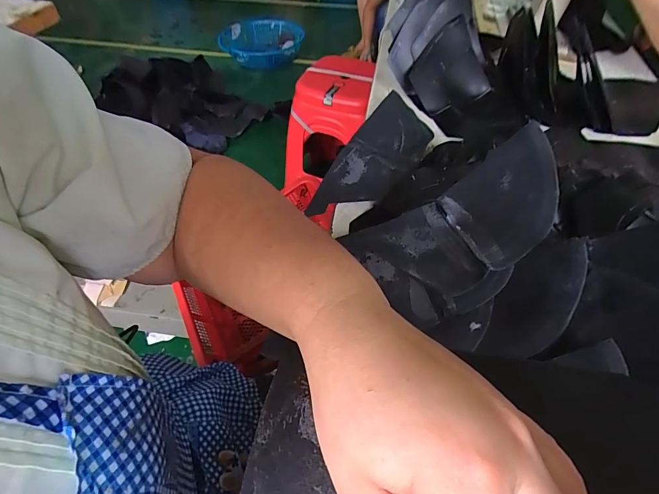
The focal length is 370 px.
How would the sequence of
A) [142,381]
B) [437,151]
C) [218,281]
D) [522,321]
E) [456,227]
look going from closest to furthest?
1. [142,381]
2. [218,281]
3. [522,321]
4. [456,227]
5. [437,151]

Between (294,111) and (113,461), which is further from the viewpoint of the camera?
(294,111)

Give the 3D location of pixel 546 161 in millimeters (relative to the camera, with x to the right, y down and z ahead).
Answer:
(232, -91, 406)

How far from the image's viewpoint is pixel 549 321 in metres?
0.370

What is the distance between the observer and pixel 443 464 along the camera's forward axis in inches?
4.59

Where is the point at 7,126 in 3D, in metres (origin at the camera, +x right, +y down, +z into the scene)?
(-0.139, -0.052, 0.160)

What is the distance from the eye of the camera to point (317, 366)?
14.9 centimetres

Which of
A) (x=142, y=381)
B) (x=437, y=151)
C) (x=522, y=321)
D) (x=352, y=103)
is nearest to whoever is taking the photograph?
(x=142, y=381)

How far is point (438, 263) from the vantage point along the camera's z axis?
432mm

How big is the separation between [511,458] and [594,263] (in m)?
0.317

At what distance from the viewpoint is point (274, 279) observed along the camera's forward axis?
18.3 centimetres

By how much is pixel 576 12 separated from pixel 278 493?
3.666 ft

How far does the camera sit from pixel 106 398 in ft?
0.583

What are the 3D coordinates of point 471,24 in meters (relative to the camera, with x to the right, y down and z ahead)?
(0.246, -0.387, 0.658)

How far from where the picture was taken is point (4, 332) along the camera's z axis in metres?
0.153

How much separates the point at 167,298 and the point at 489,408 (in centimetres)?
97.5

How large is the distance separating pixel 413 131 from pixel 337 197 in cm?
17.5

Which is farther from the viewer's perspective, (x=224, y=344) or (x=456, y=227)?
(x=224, y=344)

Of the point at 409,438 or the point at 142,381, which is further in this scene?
the point at 142,381

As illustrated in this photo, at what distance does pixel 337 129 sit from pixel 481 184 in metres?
0.973

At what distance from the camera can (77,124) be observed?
0.186 meters

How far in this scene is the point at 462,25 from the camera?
2.089 ft

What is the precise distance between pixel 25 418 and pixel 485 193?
44.2cm
